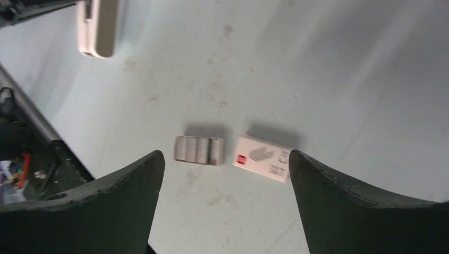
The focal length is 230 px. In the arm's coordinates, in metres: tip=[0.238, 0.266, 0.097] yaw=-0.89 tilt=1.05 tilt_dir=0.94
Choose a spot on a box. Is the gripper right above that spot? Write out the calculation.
Box: at (261, 157)
Where the gripper would land: (258, 153)
Gap right in the picture ≈ 0.002 m
Gap up in the picture ≈ -0.003 m
Picture right, in the arm's axes = (cos(yaw), sin(yaw)) = (cos(-0.89), sin(-0.89)) = (0.629, -0.777)
Picture up, in the arm's axes = (-sin(yaw), cos(yaw)) = (0.777, 0.629)
Move = gap right × picture right + gap up × picture up = 0.002 × (0.629, -0.777) + (-0.003) × (0.777, 0.629) = (-0.001, -0.003) m
New position = tip + move = (0.238, 0.266) + (-0.001, -0.003) = (0.237, 0.263) m
Distance to move = √((-0.001)² + (-0.003)²) = 0.003 m
Lined up (within 0.02 m)? 0.003 < 0.02, so yes
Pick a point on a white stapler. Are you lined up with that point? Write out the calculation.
White stapler: at (97, 10)
Where the gripper would land: (258, 153)
Gap right in the picture ≈ -0.175 m
Gap up in the picture ≈ 0.167 m
Picture right, in the arm's axes = (cos(yaw), sin(yaw)) = (cos(-0.89), sin(-0.89)) = (0.629, -0.777)
Picture up, in the arm's axes = (-sin(yaw), cos(yaw)) = (0.777, 0.629)
Move = gap right × picture right + gap up × picture up = -0.175 × (0.629, -0.777) + 0.167 × (0.777, 0.629) = (0.020, 0.241) m
New position = tip + move = (0.238, 0.266) + (0.020, 0.241) = (0.258, 0.507) m
Distance to move = √(0.020² + 0.241²) = 0.242 m
Lined up (within 0.02 m)? 0.242 ≥ 0.02, so no
